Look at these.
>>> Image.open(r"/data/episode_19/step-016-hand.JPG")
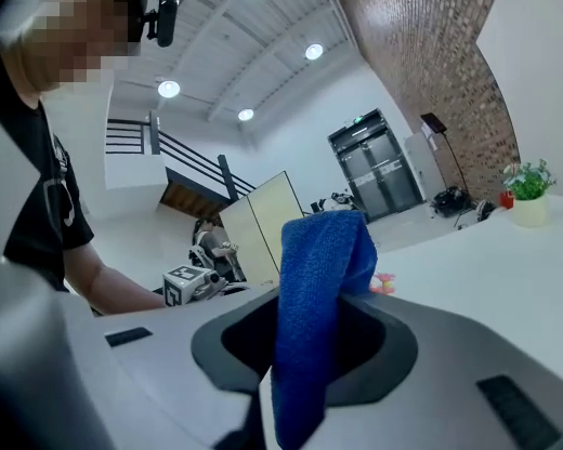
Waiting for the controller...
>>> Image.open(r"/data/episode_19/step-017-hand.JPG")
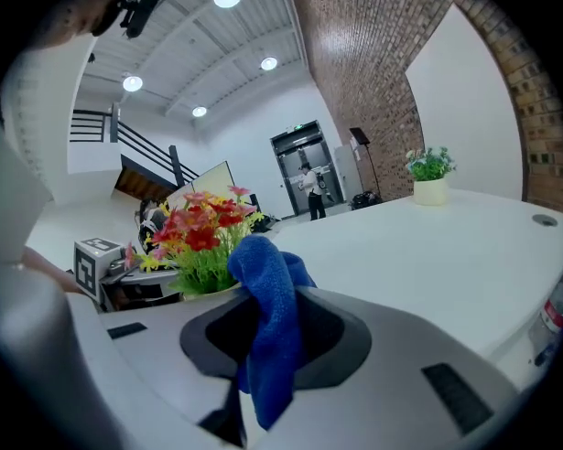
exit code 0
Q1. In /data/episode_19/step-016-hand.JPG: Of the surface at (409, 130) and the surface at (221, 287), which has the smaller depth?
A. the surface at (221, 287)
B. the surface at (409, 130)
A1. A

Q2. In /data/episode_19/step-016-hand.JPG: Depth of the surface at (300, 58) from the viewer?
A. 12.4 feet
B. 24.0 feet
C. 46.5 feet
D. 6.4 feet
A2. A

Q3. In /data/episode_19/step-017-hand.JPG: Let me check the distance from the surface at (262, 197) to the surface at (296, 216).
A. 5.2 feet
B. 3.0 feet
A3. A

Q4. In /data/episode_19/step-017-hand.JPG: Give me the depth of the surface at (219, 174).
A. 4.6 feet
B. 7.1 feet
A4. B

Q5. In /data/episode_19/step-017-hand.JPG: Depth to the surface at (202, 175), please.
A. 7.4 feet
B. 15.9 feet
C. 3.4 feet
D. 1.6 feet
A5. A

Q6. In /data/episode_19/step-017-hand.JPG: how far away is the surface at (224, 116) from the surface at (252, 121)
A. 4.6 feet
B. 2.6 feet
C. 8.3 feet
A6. A

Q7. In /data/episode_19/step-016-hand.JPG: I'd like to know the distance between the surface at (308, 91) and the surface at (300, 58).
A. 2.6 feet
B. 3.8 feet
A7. B

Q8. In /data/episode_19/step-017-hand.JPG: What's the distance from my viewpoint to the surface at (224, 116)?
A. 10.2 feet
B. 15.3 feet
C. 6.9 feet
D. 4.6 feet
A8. B

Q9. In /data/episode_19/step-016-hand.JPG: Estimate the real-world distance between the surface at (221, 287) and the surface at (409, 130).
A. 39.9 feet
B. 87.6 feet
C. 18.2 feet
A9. C

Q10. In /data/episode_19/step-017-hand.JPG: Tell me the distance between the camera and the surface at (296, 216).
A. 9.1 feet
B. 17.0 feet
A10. B

